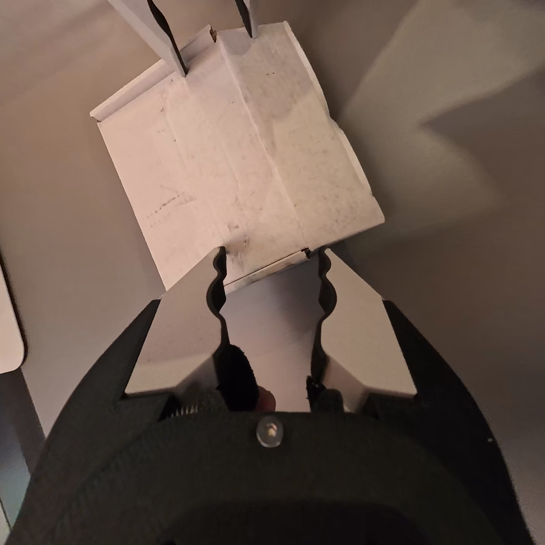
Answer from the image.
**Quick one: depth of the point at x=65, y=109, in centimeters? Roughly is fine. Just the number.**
23

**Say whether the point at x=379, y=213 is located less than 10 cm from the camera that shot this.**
No.

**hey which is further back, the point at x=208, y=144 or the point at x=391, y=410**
point at x=208, y=144

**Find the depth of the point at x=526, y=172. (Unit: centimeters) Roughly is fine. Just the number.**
15

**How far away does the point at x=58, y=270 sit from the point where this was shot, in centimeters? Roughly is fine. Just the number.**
25

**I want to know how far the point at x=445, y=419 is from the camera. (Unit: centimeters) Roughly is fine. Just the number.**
5

